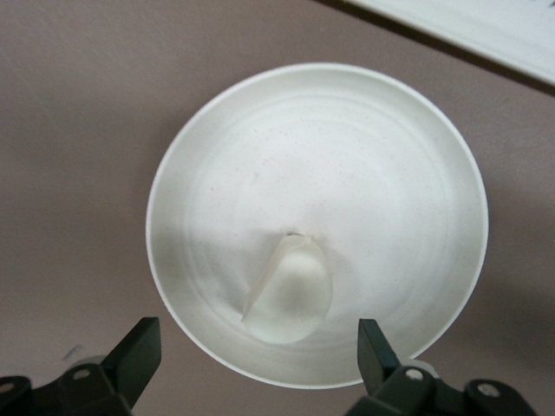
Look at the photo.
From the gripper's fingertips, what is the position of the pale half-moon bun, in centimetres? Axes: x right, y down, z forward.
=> (1.8, -1.0, 4.7)
